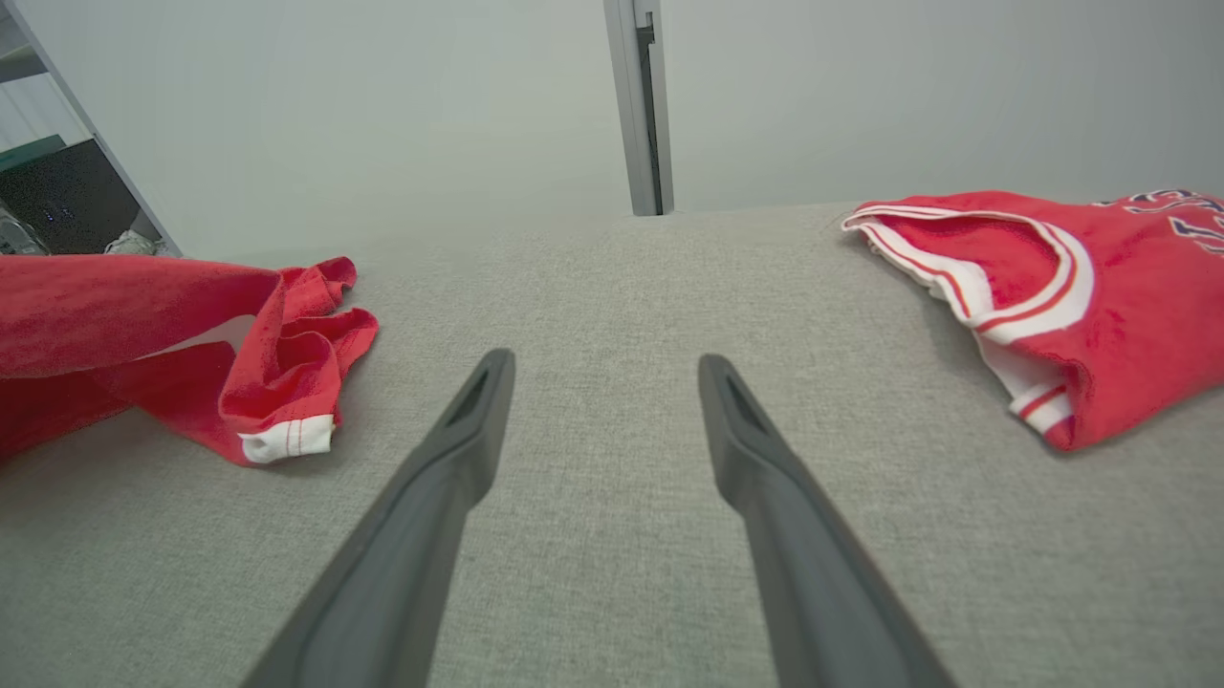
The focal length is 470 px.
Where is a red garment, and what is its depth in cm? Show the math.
Location: (117, 323)
Endpoints: (187, 436), (189, 260)
Apparent span = √((189 − 187)² + (436 − 260)²) = 176 px
Real span ≈ 9.6 cm
Depth = focal length × real span ÷ apparent span = 470 × 9.6 ÷ 176 = 25.6 cm
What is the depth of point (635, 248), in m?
0.350
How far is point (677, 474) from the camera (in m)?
0.183
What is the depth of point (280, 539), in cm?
19.2
